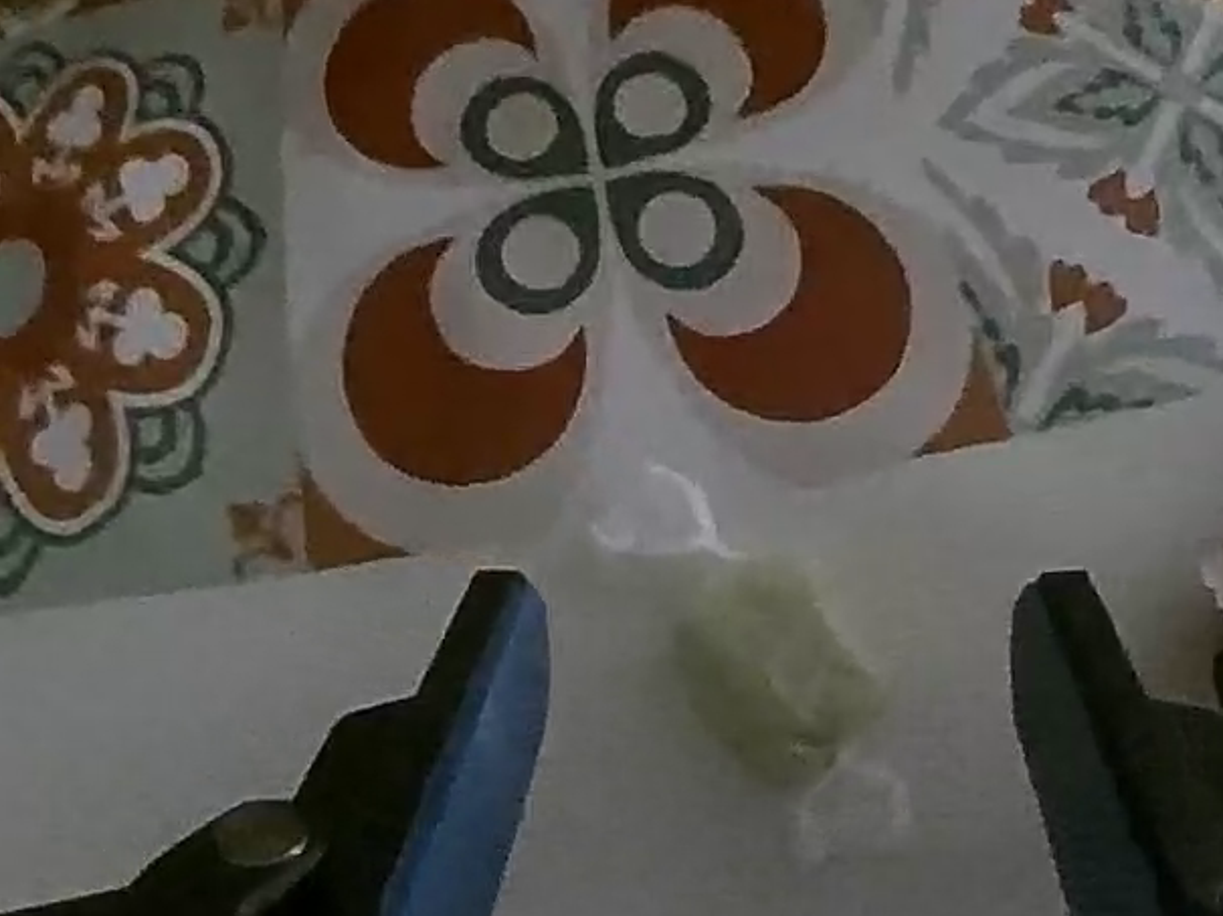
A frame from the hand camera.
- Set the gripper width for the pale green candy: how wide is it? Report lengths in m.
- 0.019 meters.
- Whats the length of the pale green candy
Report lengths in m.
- 0.028 meters.
